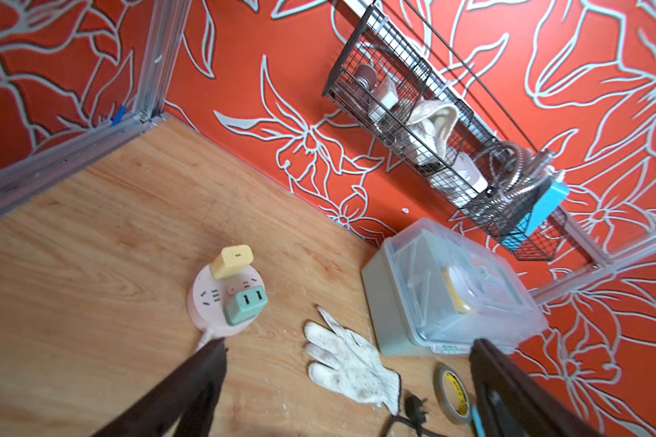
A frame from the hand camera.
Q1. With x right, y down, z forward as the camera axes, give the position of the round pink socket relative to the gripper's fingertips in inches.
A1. (-6.9, 2.3, 9.3)

